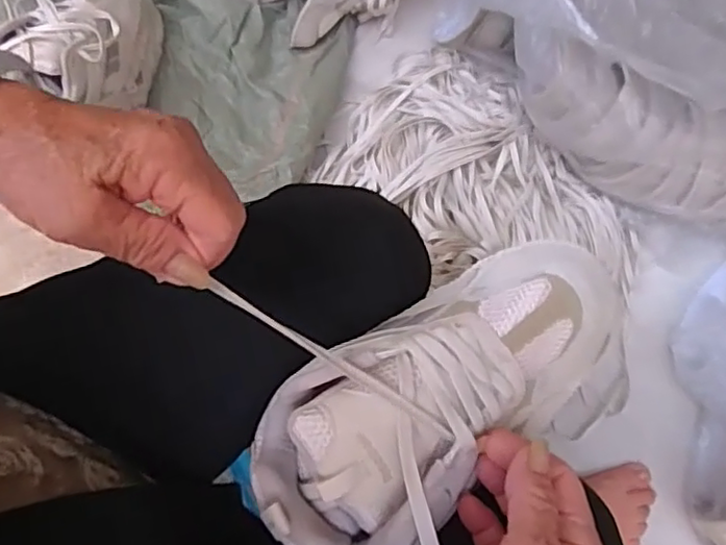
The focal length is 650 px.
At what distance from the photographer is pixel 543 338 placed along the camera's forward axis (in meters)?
0.350

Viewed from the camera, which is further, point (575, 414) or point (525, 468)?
point (575, 414)

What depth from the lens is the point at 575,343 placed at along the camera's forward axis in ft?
1.173

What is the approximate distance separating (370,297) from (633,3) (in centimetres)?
42.4

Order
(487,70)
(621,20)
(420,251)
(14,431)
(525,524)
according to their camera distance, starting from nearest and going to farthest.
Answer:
(525,524)
(14,431)
(420,251)
(621,20)
(487,70)

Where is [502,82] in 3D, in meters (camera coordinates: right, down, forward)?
(0.188, -0.255, 0.850)

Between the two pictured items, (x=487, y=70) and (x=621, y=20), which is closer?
(x=621, y=20)

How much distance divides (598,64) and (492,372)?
0.406 metres

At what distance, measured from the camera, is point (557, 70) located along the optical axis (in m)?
0.642

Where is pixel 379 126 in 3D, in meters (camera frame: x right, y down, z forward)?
(0.022, -0.183, 0.800)

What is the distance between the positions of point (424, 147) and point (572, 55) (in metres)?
0.200

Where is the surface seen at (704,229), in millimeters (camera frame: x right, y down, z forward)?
(409, -51, 756)

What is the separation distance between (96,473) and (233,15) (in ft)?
2.273

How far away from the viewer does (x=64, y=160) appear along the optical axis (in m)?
0.240

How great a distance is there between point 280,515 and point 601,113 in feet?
1.746

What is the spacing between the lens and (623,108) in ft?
2.171

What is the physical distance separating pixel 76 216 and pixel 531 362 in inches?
9.34

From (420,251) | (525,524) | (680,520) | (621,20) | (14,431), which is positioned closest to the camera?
(525,524)

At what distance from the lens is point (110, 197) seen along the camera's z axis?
9.81 inches

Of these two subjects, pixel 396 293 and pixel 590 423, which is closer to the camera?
pixel 396 293

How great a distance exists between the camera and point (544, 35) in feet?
1.997

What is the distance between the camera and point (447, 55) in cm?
85.2

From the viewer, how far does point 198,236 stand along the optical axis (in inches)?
10.68
